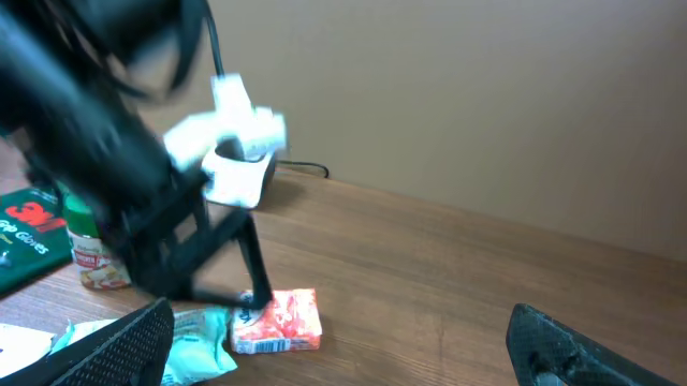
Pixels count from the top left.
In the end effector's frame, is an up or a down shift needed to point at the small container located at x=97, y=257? down
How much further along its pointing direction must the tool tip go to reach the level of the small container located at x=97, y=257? about 178 mm
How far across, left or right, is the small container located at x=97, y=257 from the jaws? left: 214 mm
